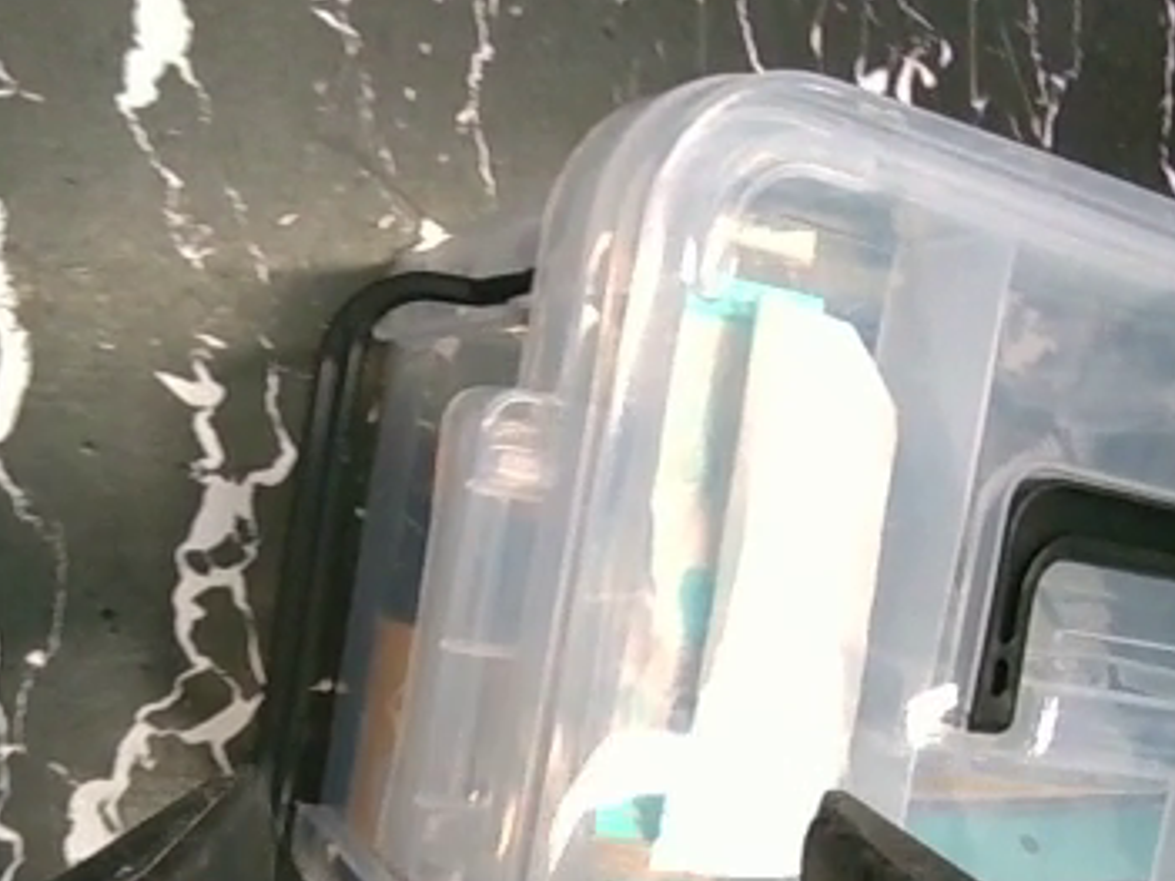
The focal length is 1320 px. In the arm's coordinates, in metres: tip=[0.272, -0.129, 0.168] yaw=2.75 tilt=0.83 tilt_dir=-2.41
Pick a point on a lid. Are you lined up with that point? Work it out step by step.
Lid: pixel (922, 470)
Spot straight below the gripper: (426, 743)
Gap right in the picture ≈ 0.070 m
Gap up in the picture ≈ 0.037 m
Picture right, in the arm's axes = (cos(yaw), sin(yaw)) = (cos(2.75), sin(2.75)) = (-0.924, 0.382)
Picture up, in the arm's axes = (-sin(yaw), cos(yaw)) = (-0.382, -0.924)
Move = gap right × picture right + gap up × picture up = 0.070 × (-0.924, 0.382) + 0.037 × (-0.382, -0.924) = (-0.079, -0.007) m
New position = tip + move = (0.272, -0.129) + (-0.079, -0.007) = (0.193, -0.136) m
Length of the move = √((-0.079)² + (-0.007)²) = 0.079 m
Lined up (within 0.02 m)? 0.079 ≥ 0.02, so no
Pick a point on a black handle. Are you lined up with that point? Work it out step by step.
Black handle: pixel (1062, 520)
Spot straight below the gripper: (426, 743)
Gap right in the picture ≈ 0.095 m
Gap up in the picture ≈ 0.029 m
Picture right, in the arm's axes = (cos(yaw), sin(yaw)) = (cos(2.75), sin(2.75)) = (-0.924, 0.382)
Picture up, in the arm's axes = (-sin(yaw), cos(yaw)) = (-0.382, -0.924)
Move = gap right × picture right + gap up × picture up = 0.095 × (-0.924, 0.382) + 0.029 × (-0.382, -0.924) = (-0.099, 0.009) m
New position = tip + move = (0.272, -0.129) + (-0.099, 0.009) = (0.173, -0.120) m
Length of the move = √((-0.099)² + 0.009²) = 0.099 m
Lined up (within 0.02 m)? 0.099 ≥ 0.02, so no
